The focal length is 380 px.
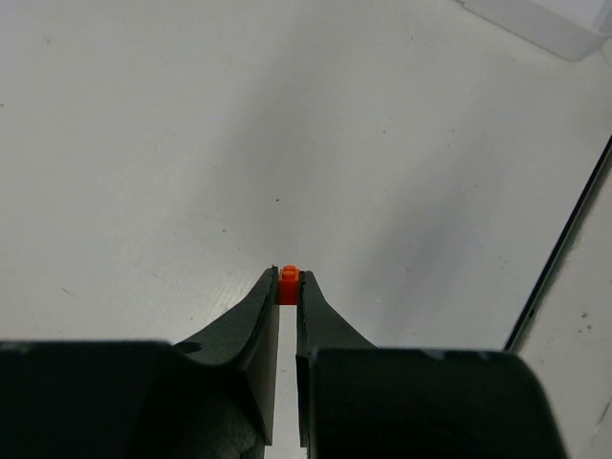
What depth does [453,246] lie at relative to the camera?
353 millimetres

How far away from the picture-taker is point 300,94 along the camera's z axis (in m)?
0.376

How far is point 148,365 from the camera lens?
0.033 metres

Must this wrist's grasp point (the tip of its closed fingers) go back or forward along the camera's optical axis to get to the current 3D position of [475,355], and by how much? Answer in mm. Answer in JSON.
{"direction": "back", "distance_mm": 115}

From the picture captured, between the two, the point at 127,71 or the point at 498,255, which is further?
the point at 127,71

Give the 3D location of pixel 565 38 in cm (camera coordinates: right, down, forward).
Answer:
(24.9, -18.5, 35.4)

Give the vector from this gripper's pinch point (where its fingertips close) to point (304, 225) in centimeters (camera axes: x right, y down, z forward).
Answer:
(0.6, -2.4, 21.0)

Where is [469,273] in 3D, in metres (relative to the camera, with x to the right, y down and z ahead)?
(0.154, 0.039, 0.350)

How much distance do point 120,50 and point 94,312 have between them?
0.268 metres

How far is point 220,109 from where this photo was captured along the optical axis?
0.376 meters

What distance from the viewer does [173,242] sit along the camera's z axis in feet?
1.182

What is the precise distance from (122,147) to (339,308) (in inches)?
10.51

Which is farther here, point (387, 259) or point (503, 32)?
point (503, 32)

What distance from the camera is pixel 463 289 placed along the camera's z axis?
1.143ft

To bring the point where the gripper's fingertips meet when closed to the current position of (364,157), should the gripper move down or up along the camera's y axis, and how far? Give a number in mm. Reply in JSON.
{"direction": "up", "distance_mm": 91}

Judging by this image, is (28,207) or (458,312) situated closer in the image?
(458,312)

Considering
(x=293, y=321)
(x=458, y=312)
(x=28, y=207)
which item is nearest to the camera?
(x=293, y=321)

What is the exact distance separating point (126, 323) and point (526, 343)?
1.216 feet

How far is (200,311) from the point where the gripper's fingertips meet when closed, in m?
0.230

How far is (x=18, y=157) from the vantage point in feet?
1.229

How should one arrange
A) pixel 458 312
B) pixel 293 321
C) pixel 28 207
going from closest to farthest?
1. pixel 293 321
2. pixel 458 312
3. pixel 28 207

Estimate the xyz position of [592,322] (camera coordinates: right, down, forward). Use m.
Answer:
(0.263, 0.083, 0.337)

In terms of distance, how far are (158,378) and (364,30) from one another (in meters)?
0.421

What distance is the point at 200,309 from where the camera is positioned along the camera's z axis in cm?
35.2

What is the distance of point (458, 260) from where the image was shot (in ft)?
1.154

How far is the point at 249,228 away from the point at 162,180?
0.327ft

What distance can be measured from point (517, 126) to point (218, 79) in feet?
0.995
